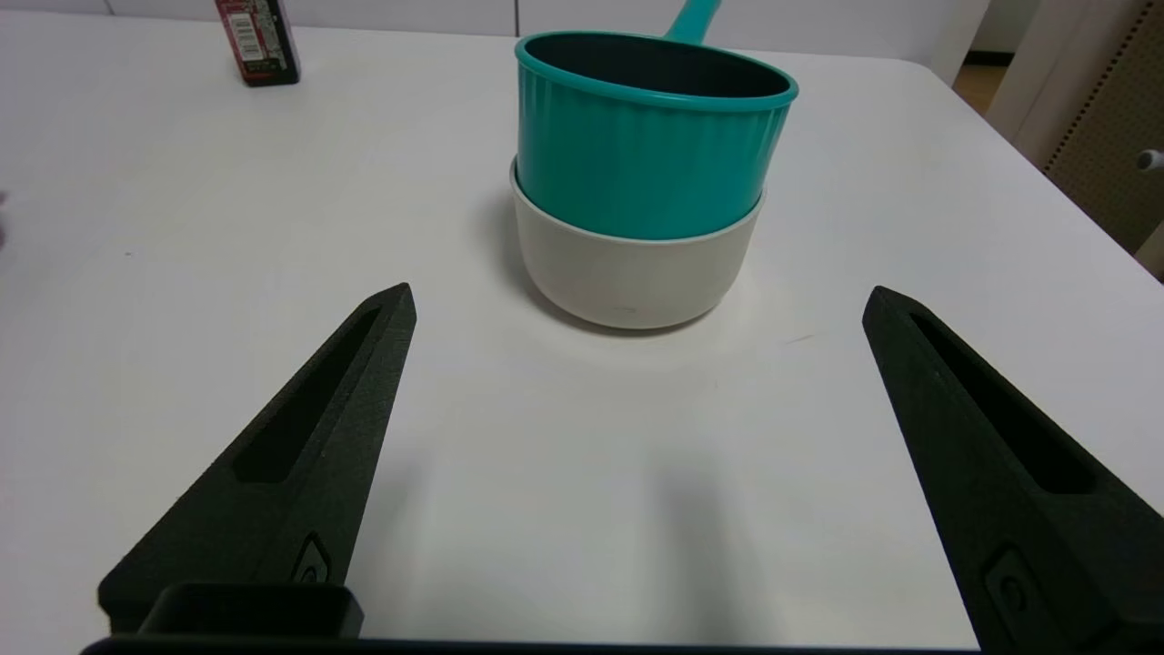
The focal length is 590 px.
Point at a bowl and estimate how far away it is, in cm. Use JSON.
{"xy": [627, 274], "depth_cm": 22.9}
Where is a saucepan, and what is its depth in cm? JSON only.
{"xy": [646, 155], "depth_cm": 20.0}
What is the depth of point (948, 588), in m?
0.183
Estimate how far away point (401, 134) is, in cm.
41.3
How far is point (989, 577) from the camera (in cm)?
8.3
